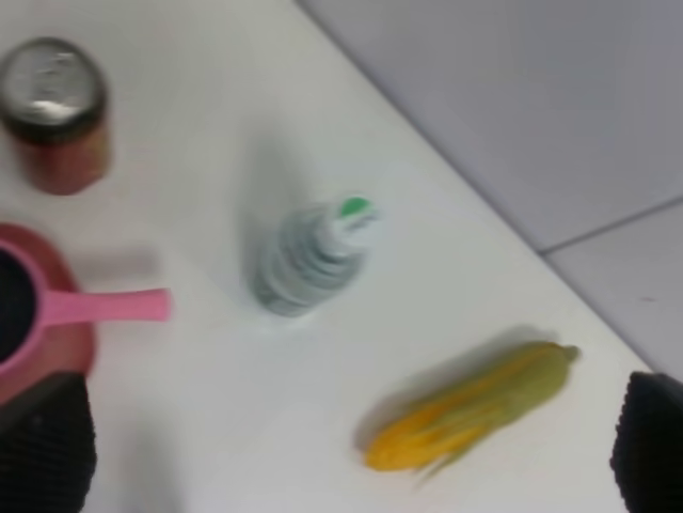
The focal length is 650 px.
From the jaws, how far left or right is the saucepan at (102, 306) in cm? Round it. Answer in JSON. Positive means left.
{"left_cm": 13}
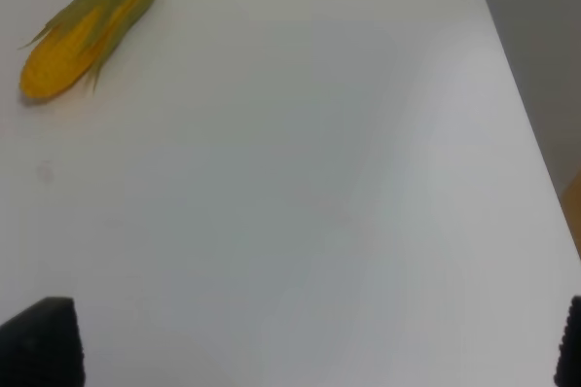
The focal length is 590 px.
From the jaws, how far left or right is the corn cob in cm? Round it. Answer in JSON. Count left as positive.
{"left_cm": 17}
